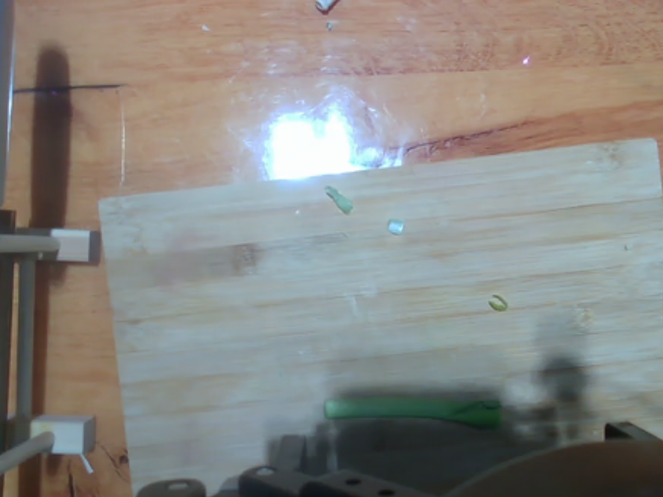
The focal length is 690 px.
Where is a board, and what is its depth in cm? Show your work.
Location: (289, 309)
Edge pixels: (120, 360), (662, 300)
Span in the image = √((662 - 120)² + (360 - 300)²) = 545 px
Actual span ≈ 32.4 cm
Distance from the camera = focal length × actual span / span in the image = 690 × 32.4 / 545 = 41.0 cm
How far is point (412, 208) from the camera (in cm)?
40.8
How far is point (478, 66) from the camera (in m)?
0.423
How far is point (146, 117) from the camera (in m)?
0.424
